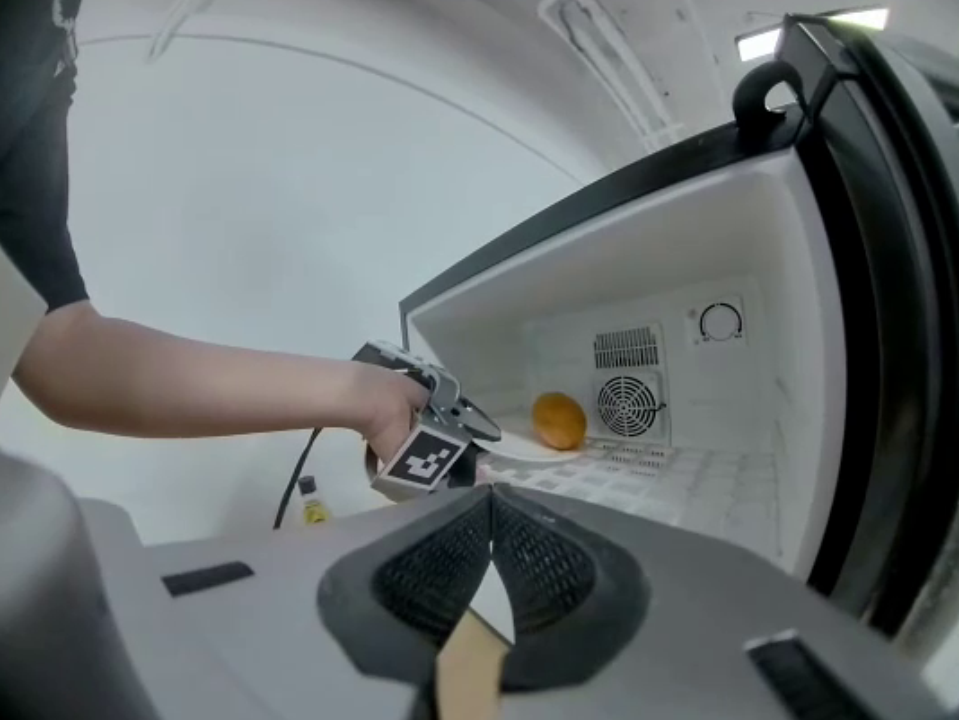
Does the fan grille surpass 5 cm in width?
Yes.
